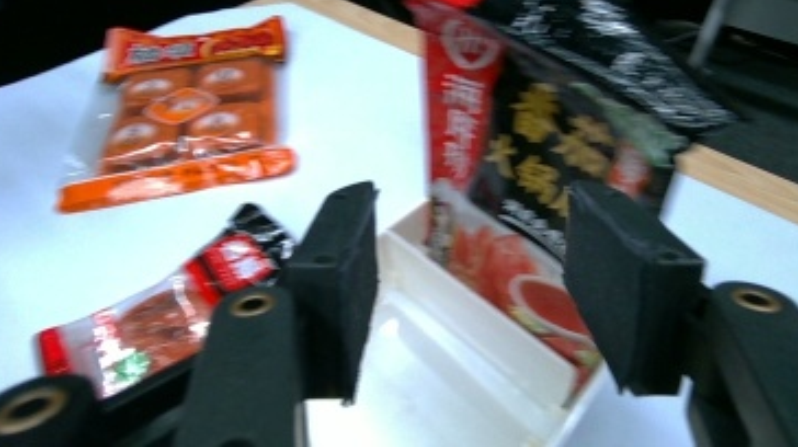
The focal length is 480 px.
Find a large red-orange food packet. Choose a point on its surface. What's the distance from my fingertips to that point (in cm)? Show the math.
Where the fingertips would meet: pixel (468, 211), depth: about 11.2 cm
Large red-orange food packet: pixel (178, 136), depth: about 39.8 cm
Ahead = object depth - fingertip depth = 39.8 - 11.2 = 28.6 cm
Right of the fingertips: about -22.0 cm
Down from the fingertips: about -4.6 cm
Distance = sqrt(ahead^2 + right^2 + down^2) = sqrt(28.6^2 + (-22.0)^2 + (-4.6)^2) = 36.4 cm
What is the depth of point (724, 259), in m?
0.334
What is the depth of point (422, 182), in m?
0.388
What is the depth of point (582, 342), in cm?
20.5
